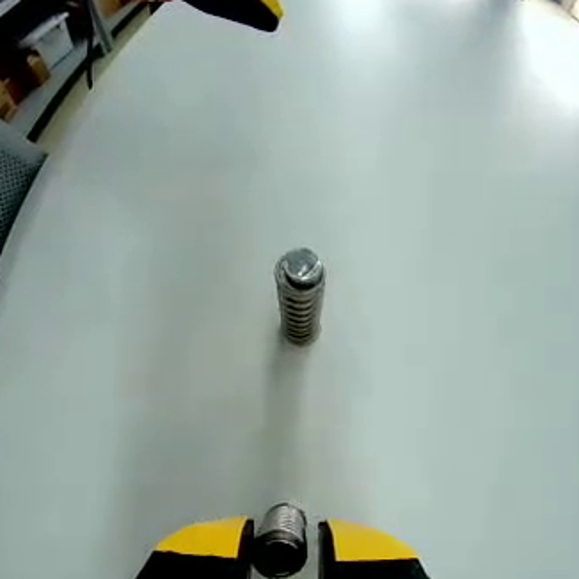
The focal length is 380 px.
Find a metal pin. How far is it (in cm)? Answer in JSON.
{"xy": [301, 274], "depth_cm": 10.8}
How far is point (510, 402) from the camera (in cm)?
15.1
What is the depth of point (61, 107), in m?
1.27
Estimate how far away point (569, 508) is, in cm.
13.3
